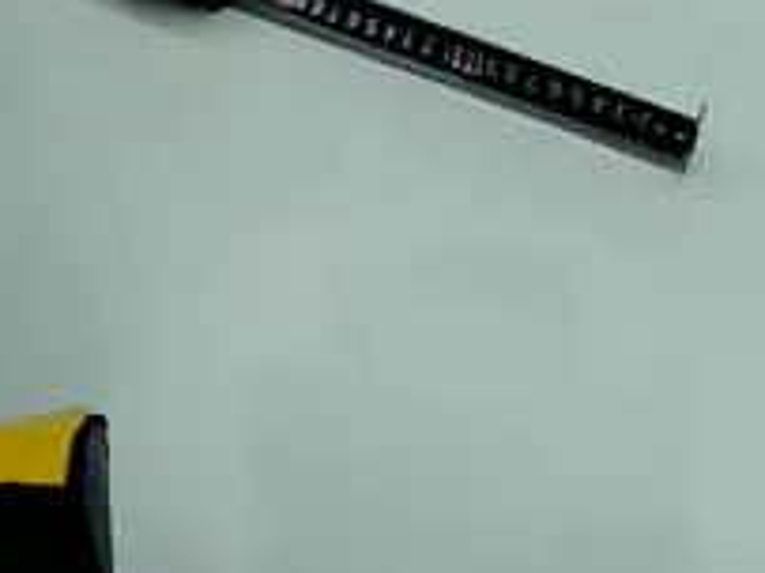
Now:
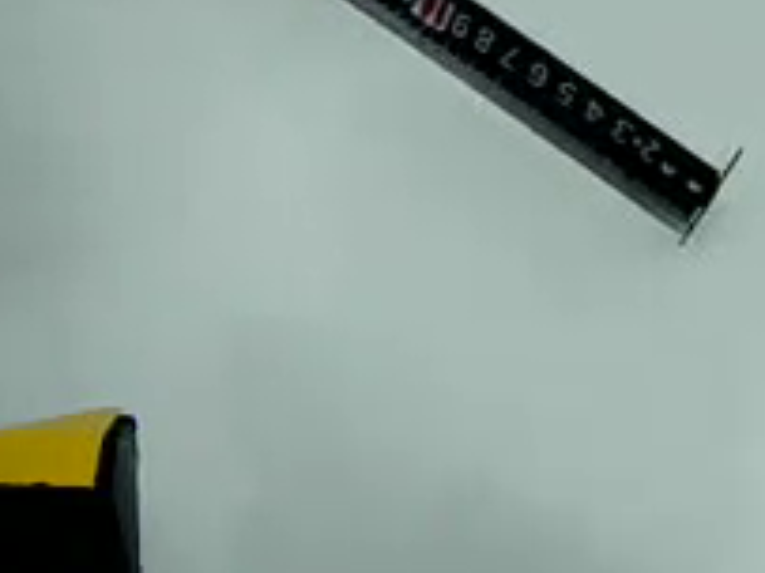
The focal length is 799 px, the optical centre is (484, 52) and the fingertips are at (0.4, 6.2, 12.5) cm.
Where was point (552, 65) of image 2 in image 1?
[563, 79]
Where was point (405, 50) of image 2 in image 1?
[450, 94]
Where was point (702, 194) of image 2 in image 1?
[687, 140]
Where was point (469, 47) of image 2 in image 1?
[500, 81]
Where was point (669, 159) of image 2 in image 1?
[659, 122]
